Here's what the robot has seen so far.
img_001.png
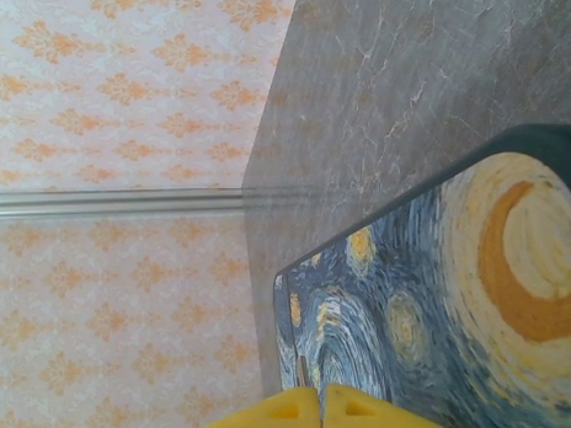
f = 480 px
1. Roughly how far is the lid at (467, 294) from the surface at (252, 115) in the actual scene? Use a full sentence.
From the lid at (467, 294) to the surface at (252, 115) it is 22.8 inches.
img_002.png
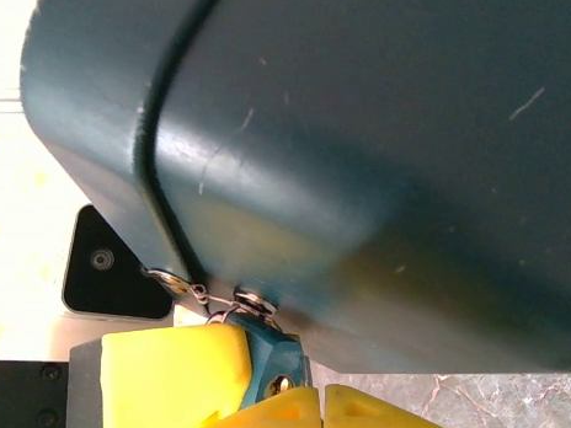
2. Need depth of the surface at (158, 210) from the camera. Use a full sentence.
The surface at (158, 210) lies at roughly 3.0 inches from the camera.
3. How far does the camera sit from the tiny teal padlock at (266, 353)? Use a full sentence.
The distance from the camera to the tiny teal padlock at (266, 353) is 4.2 inches.
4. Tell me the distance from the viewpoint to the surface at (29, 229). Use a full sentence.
Measured from the camera, the surface at (29, 229) is 28.3 inches away.
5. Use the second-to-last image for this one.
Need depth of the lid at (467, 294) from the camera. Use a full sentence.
The distance between the lens and the lid at (467, 294) is 2.9 inches.
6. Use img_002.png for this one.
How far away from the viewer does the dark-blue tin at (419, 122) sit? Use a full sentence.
The depth of the dark-blue tin at (419, 122) is 2.3 inches.
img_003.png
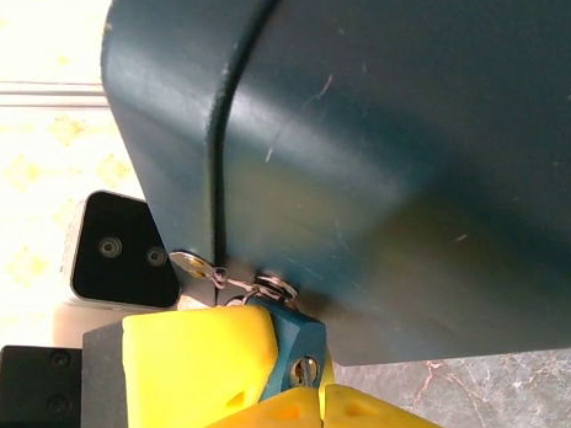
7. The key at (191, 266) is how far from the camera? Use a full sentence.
The depth of the key at (191, 266) is 4.8 inches.
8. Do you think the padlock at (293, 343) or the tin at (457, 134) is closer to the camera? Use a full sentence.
Between the padlock at (293, 343) and the tin at (457, 134), the lens is nearest to the tin.
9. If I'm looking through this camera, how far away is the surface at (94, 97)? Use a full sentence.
The distance from the camera to the surface at (94, 97) is 30.8 inches.
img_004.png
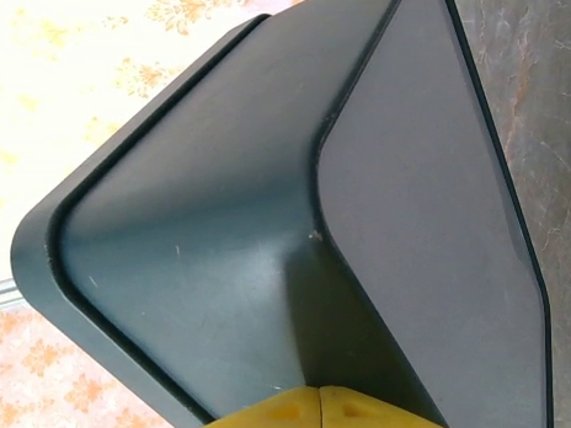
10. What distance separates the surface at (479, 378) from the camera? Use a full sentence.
In this image, the depth of the surface at (479, 378) is roughly 4.6 inches.
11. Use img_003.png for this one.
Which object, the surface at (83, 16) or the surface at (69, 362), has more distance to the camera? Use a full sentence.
Given the surface at (83, 16) and the surface at (69, 362), the farther one from the lens is the surface at (83, 16).
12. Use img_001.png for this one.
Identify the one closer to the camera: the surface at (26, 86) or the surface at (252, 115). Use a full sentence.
Looking at the surface at (26, 86) and the surface at (252, 115), what sits nearer the lens is the surface at (26, 86).
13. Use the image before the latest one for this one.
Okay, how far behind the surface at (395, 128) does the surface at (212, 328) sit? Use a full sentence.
Along the optical axis, the surface at (212, 328) lies beyond the surface at (395, 128) by 2.1 inches.
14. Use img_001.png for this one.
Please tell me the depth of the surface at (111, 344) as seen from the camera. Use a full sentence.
The distance between the lens and the surface at (111, 344) is 29.3 inches.
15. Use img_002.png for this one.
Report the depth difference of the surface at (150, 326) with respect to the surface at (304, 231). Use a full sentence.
Depth-wise, the surface at (150, 326) exceeds the surface at (304, 231) by 5.2 inches.
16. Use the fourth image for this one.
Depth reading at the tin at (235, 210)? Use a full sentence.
The distance between the lens and the tin at (235, 210) is 2.9 inches.
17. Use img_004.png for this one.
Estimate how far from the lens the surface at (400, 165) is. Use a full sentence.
Looking through the camera, the surface at (400, 165) is about 3.8 inches away.
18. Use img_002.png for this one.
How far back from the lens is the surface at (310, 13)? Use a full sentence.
The image puts the surface at (310, 13) at a depth of 2.4 inches.
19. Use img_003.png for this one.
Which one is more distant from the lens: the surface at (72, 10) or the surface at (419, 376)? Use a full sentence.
Of the surface at (72, 10) and the surface at (419, 376), the one sitting further away is the surface at (72, 10).
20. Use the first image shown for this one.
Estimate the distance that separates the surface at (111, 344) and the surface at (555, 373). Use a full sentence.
The actual distance between the surface at (111, 344) and the surface at (555, 373) is close to 30.3 inches.
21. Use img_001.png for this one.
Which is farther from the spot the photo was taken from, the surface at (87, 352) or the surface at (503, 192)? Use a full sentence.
When the surface at (87, 352) and the surface at (503, 192) are compared by camera distance, the farther is the surface at (87, 352).
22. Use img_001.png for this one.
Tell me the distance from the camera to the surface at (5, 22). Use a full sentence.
From the look of it, the surface at (5, 22) is 18.0 inches from the camera.
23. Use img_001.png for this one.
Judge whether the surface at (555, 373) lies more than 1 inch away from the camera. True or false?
true
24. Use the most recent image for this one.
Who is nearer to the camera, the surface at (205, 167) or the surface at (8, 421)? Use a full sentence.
Depth-wise, of the surface at (205, 167) and the surface at (8, 421), the nearer is the surface at (205, 167).
